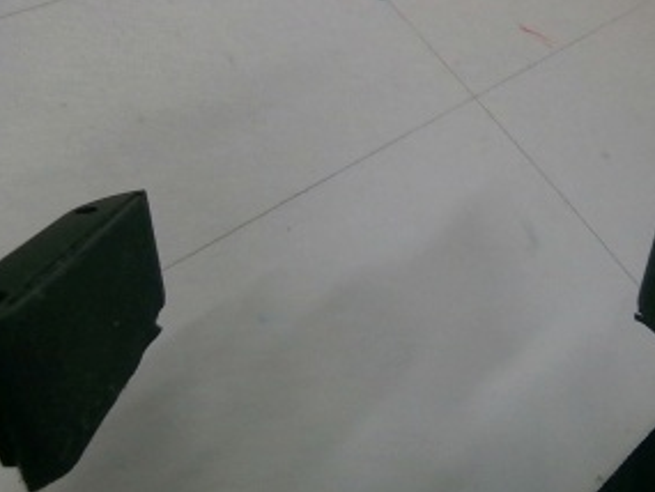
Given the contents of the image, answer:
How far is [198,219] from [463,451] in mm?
90

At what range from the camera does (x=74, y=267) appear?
0.215ft

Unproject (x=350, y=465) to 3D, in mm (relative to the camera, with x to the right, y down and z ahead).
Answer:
(6, 52, 115)

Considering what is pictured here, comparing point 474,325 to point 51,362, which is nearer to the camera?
point 51,362

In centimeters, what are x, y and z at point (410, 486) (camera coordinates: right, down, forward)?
(2.0, 5.7, 11.5)

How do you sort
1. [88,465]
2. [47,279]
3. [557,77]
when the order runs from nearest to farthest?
[47,279] → [88,465] → [557,77]

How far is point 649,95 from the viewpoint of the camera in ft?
0.567

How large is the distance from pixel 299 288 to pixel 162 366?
3.8 cm

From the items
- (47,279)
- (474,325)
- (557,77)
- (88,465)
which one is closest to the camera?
(47,279)

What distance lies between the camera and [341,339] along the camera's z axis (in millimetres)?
127

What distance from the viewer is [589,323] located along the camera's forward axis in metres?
0.136

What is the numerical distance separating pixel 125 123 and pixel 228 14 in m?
0.051

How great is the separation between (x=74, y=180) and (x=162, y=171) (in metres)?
0.022

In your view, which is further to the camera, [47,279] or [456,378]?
[456,378]

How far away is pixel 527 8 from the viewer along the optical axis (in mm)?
182

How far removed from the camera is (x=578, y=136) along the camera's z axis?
0.531 ft

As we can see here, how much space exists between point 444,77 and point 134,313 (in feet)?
0.422

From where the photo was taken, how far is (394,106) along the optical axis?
0.517ft

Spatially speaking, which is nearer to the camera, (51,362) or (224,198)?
(51,362)

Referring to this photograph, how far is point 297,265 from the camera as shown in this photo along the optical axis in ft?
0.439

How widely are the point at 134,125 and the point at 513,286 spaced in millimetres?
116

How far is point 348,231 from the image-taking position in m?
0.139

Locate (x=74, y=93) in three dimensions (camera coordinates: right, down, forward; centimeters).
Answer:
(-7.0, -4.3, 14.7)
